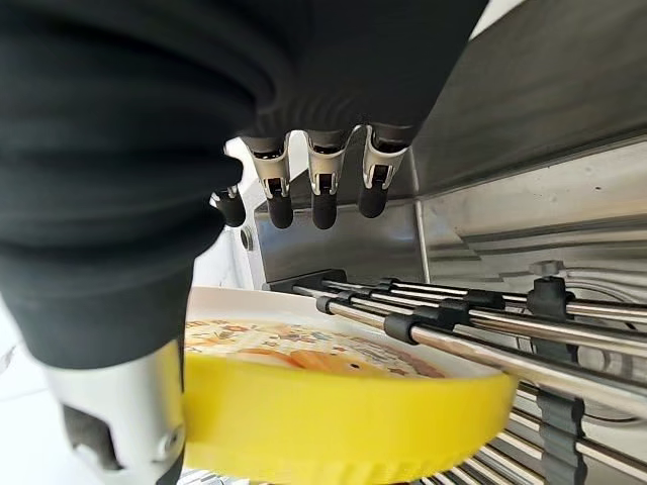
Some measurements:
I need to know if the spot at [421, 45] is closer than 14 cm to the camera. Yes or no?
Yes
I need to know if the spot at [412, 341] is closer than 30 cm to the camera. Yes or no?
Yes
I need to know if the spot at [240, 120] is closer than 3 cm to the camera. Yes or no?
No
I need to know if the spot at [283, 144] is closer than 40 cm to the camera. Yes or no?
Yes
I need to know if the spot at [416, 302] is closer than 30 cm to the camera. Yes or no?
Yes
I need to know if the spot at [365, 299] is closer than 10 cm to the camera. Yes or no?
No
